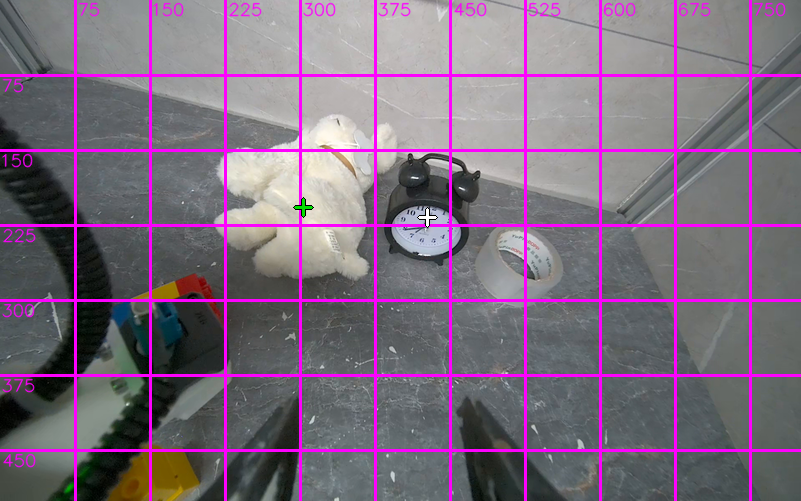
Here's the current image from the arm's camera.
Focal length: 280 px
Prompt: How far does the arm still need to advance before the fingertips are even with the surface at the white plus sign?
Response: about 9.3 in

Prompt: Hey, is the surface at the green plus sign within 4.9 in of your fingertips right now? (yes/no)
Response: no

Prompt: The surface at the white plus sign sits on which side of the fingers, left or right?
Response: right

